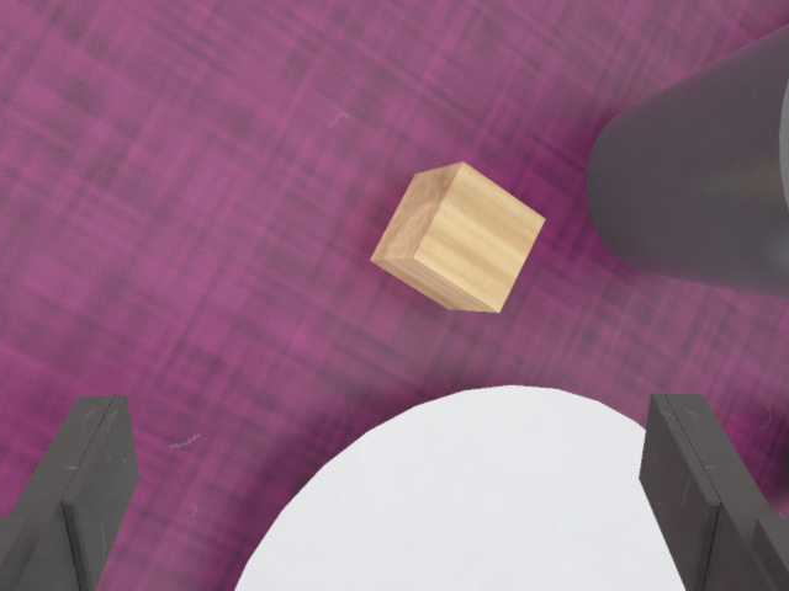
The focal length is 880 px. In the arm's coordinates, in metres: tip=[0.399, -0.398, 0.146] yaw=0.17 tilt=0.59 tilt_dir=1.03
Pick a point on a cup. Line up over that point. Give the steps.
Cup: pixel (730, 170)
Where the gripper would land: (264, 387)
Gap right in the picture: about 0.094 m
Gap up in the picture: about 0.054 m
Picture right, in the arm's axes = (cos(yaw), sin(yaw)) = (cos(0.17), sin(0.17)) = (0.986, 0.169)
Picture up, in the arm's axes = (-sin(yaw), cos(yaw)) = (-0.169, 0.986)
Move = gap right * picture right + gap up * picture up = 0.094 * (0.986, 0.169) + 0.054 * (-0.169, 0.986) = (0.084, 0.069) m
Target = tip + move = (0.399, -0.398) + (0.084, 0.069) = (0.483, -0.329) m
Length of the move = sqrt(0.084^2 + 0.069^2) = 0.109 m
Lined up before the move (within 0.02 m)? 0.109 >= 0.02, so no
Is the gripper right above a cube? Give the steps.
Cube: pixel (459, 239)
Where the gripper would land: (264, 387)
Gap right in the picture: about 0.044 m
Gap up in the picture: about 0.039 m
Picture right, in the arm's axes = (cos(yaw), sin(yaw)) = (cos(0.17), sin(0.17)) = (0.986, 0.169)
Picture up, in the arm's axes = (-sin(yaw), cos(yaw)) = (-0.169, 0.986)
Move = gap right * picture right + gap up * picture up = 0.044 * (0.986, 0.169) + 0.039 * (-0.169, 0.986) = (0.037, 0.046) m
Target = tip + move = (0.399, -0.398) + (0.037, 0.046) = (0.436, -0.352) m
Length of the move = sqrt(0.037^2 + 0.046^2) = 0.059 m
Lined up (within 0.02 m)? 0.059 >= 0.02, so no
